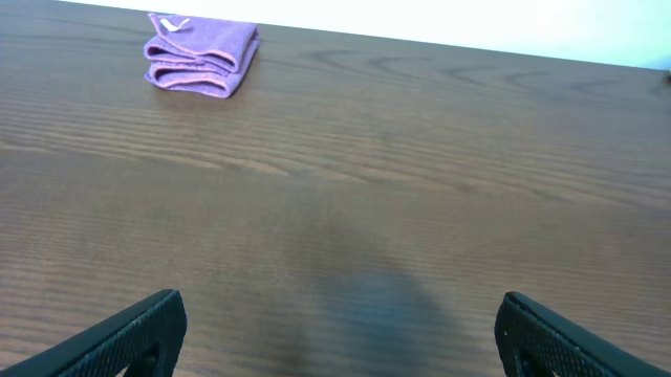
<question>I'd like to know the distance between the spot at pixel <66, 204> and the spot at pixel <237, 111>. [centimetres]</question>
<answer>18.2 centimetres</answer>
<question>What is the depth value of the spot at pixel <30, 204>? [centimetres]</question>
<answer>26.8 centimetres</answer>
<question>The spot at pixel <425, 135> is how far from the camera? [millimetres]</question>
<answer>384 millimetres</answer>
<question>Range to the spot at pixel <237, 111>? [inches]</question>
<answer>15.0 inches</answer>
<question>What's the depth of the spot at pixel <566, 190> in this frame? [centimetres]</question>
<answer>34.3 centimetres</answer>
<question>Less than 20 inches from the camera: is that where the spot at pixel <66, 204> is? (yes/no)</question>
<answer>yes</answer>
